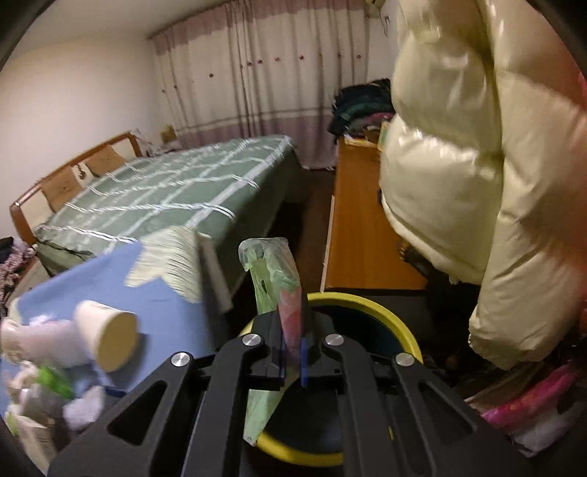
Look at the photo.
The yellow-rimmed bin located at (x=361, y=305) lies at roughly 0.30 m from the camera.
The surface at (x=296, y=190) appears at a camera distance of 2.45 m.
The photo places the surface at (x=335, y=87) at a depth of 2.16 m.
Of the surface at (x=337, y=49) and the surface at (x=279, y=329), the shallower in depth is the surface at (x=279, y=329).
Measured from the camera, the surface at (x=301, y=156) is 2.64 m away.
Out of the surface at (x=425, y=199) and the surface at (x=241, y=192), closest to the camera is the surface at (x=425, y=199).
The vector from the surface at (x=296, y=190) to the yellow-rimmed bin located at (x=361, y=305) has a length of 2.25 m.
